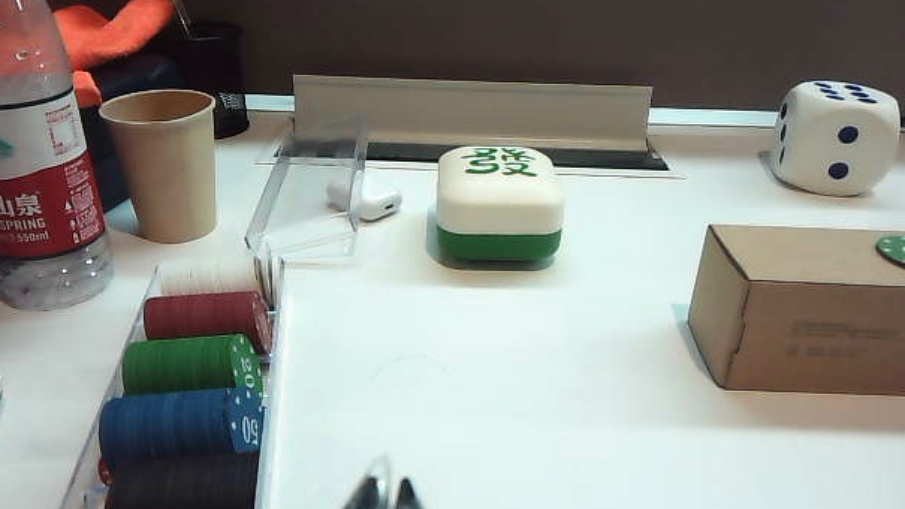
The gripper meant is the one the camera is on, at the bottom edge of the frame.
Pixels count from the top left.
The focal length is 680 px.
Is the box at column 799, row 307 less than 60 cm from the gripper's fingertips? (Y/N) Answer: Y
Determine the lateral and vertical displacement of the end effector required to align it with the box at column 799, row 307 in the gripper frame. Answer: right by 18.1 cm, then down by 11.9 cm
